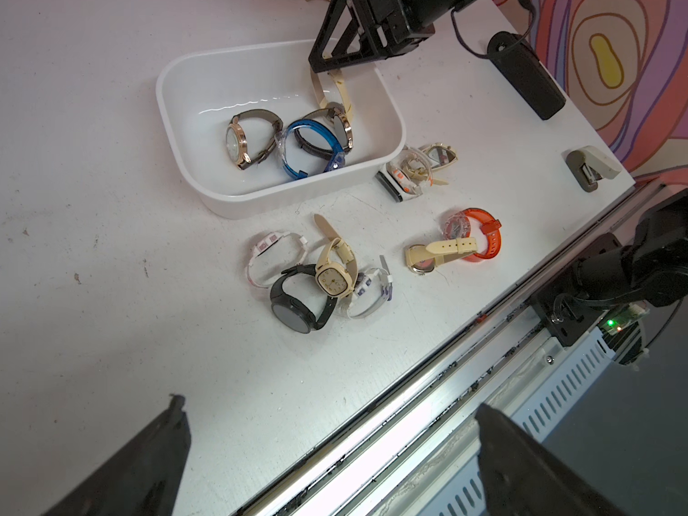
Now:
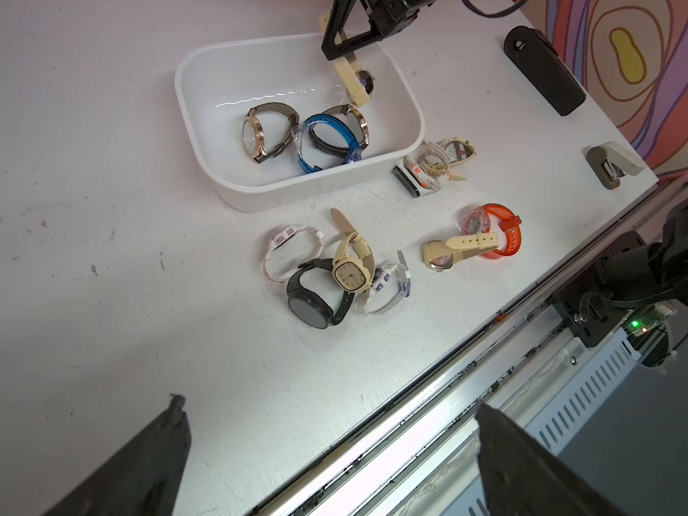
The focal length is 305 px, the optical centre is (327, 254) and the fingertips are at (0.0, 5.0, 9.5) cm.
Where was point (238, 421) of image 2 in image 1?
[223, 425]
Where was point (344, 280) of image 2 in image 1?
[327, 285]
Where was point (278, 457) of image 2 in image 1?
[261, 460]
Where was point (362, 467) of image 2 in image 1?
[345, 467]
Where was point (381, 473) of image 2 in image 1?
[363, 472]
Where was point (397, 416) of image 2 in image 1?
[379, 417]
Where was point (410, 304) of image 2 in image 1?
[392, 307]
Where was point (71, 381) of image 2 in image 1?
[55, 389]
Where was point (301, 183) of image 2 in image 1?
[284, 190]
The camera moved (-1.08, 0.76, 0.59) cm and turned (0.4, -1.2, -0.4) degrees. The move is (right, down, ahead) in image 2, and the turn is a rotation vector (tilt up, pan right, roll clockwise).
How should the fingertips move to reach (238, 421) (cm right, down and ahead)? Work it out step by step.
Match in image 1: (223, 425)
Lens distortion: small
Without the rotation = (223, 425) rotated by (-0.4, 1.2, 0.4) degrees = (228, 426)
Disparity in x = 228 - 238 = -10 px
Pixels from centre = 228 - 327 = -99 px
Depth = (focal length * move right - pixels from centre * move ahead) / disparity = (305 * (-1.08) - (-99) * 0.59) / (-10) = (-329.4 - (-58.41)) / (-10) = -270.99 / (-10) = 27.1 cm
Right of the camera: about -7.9 cm
Down from the camera: about 13.9 cm
Offset = (right, down, depth) - fingertips = (-7.9, 13.9, 27.1) - (0.0, 5.0, 9.5) = (-7.9, 8.9, 17.6) cm
Between the fingers? no
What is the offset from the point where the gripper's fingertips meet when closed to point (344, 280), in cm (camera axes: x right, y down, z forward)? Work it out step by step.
Match in image 1: (327, 285)
Lens distortion: small
Without the rotation = (327, 285) rotated by (-0.4, 1.2, 0.4) degrees = (333, 287)
Disparity in x = 333 - 344 = -11 px
Pixels from centre = 333 - 327 = 6 px
Depth = (focal length * move right - pixels from centre * move ahead) / disparity = (305 * (-1.08) - 6 * 0.59) / (-11) = (-329.4 - 3.54) / (-11) = -332.94 / (-11) = 30.3 cm
Right of the camera: about 1.7 cm
Down from the camera: about 2.4 cm
Offset = (right, down, depth) - fingertips = (1.7, 2.4, 30.3) - (0.0, 5.0, 9.5) = (1.7, -2.6, 20.8) cm
Between the fingers? no
